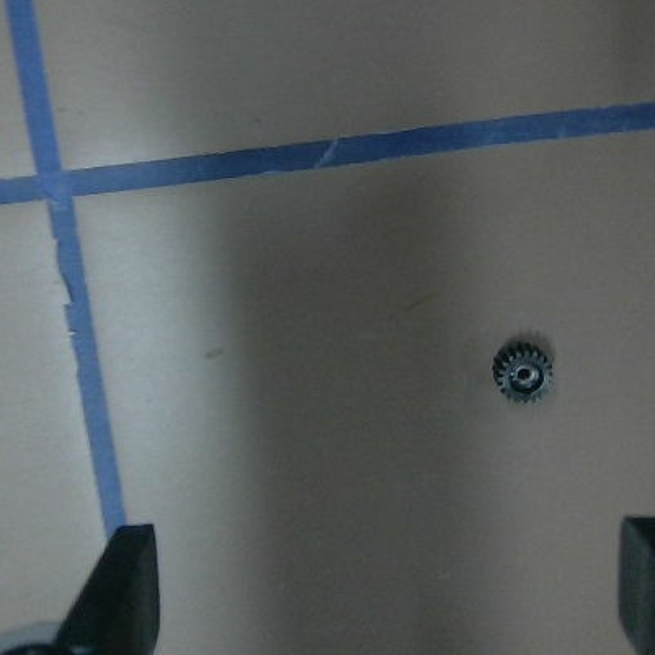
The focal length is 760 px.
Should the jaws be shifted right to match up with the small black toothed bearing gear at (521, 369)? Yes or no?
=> yes
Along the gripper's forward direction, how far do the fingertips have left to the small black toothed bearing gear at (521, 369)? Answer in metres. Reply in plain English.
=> The small black toothed bearing gear at (521, 369): 0.141 m.
